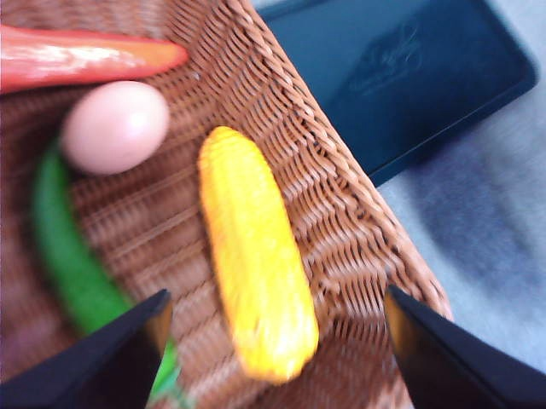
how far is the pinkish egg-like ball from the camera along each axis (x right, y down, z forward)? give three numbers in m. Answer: (-0.088, -0.042, 0.210)
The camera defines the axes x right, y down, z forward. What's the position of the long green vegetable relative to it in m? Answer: (-0.102, 0.030, 0.192)
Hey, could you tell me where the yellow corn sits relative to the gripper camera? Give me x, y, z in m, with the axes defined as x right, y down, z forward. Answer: (-0.012, 0.038, 0.194)
